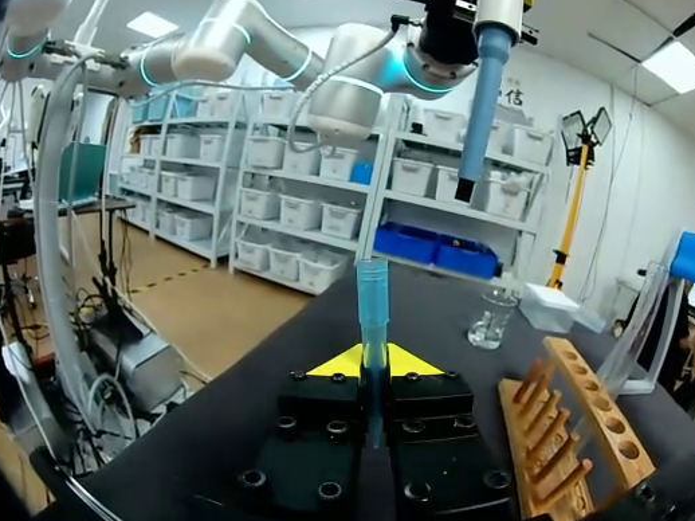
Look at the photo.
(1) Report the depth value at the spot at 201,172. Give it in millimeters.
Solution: The spot at 201,172 is at a depth of 2880 millimeters.
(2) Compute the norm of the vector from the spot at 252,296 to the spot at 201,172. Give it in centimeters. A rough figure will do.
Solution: From the spot at 252,296 to the spot at 201,172 it is 176 centimeters.
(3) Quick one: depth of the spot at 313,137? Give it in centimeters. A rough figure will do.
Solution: The spot at 313,137 sits 241 centimeters from the camera.
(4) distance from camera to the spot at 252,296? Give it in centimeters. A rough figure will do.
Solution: The depth of the spot at 252,296 is 213 centimeters.
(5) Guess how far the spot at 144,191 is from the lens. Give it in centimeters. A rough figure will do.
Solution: The depth of the spot at 144,191 is 287 centimeters.
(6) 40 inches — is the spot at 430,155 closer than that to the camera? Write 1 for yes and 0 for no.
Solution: 0
